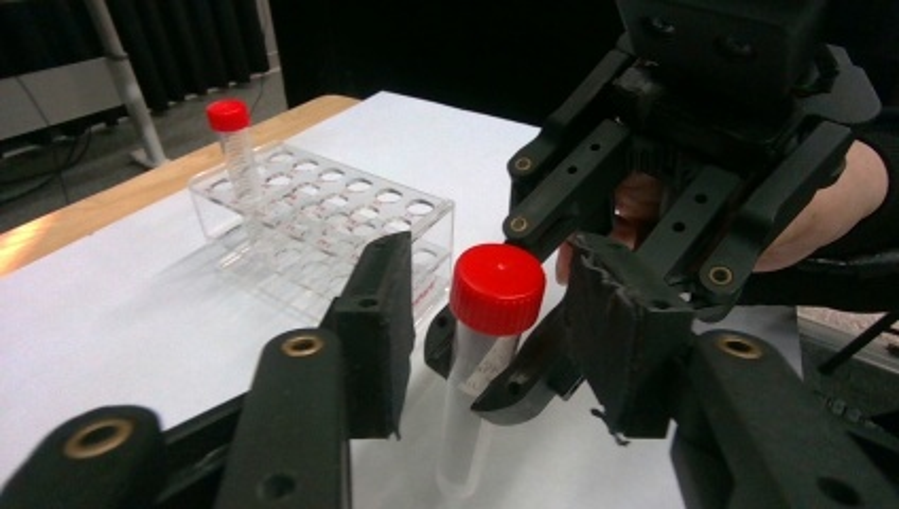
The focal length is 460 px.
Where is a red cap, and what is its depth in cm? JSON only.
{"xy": [497, 276], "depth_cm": 10.2}
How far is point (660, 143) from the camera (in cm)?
14.2
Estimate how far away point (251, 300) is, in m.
0.314
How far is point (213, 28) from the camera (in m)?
2.127
